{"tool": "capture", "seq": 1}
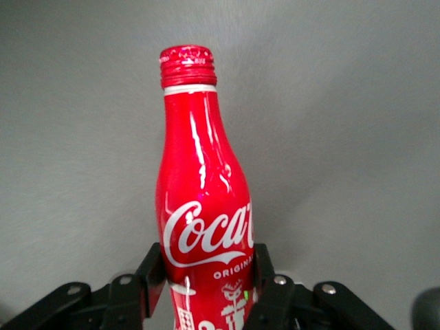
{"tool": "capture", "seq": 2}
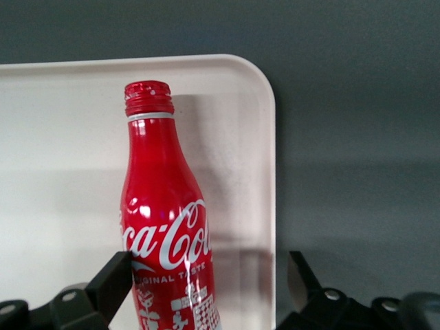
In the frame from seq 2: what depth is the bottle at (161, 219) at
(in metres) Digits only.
0.136

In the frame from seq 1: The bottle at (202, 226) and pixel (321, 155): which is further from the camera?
pixel (321, 155)

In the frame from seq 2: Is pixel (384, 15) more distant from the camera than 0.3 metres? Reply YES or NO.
NO

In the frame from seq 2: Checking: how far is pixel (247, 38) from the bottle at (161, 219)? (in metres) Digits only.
0.131

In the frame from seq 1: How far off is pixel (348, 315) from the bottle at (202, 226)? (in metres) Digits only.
0.063

